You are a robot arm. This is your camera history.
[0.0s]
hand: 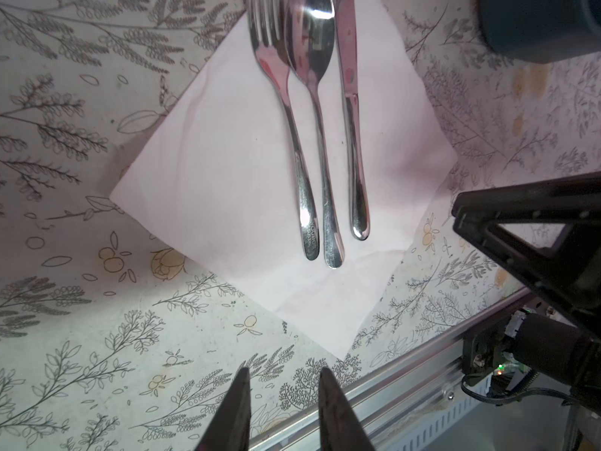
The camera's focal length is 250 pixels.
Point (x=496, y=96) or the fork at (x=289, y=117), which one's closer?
The fork at (x=289, y=117)

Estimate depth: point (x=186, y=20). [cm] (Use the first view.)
Approximately 12.9 cm

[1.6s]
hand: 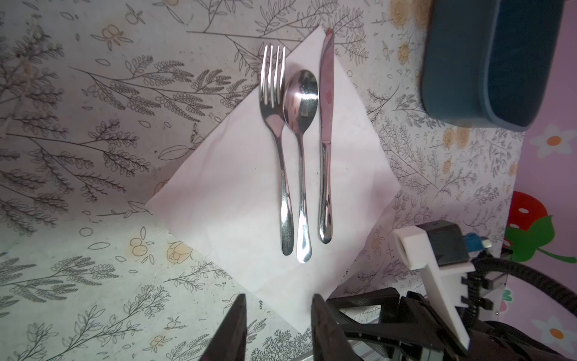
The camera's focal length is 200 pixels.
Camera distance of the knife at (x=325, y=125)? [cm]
Approximately 19.2 cm

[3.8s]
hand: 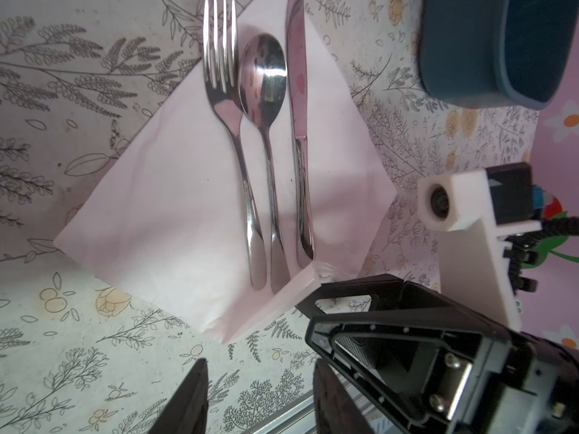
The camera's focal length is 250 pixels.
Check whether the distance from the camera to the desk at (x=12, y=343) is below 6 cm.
No

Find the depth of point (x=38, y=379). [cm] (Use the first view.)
Approximately 11.6 cm

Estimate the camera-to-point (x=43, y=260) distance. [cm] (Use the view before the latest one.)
Approximately 12.2 cm

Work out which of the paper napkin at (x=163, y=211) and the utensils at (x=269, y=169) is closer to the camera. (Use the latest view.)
The paper napkin

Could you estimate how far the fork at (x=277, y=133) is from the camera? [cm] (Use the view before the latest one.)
Approximately 17.2 cm

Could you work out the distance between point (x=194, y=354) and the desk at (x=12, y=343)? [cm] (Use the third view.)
Approximately 9.7 cm

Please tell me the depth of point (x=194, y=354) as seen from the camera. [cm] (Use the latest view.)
Approximately 16.4 cm

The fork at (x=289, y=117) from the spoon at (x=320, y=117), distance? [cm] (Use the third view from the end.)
Approximately 2.2 cm

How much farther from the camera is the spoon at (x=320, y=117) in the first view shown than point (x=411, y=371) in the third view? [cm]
3.2 cm

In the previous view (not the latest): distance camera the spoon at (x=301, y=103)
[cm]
Approximately 16.6 cm

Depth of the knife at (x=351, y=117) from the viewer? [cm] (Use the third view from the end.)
Approximately 18.2 cm

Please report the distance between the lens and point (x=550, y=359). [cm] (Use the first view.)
Approximately 30.3 cm

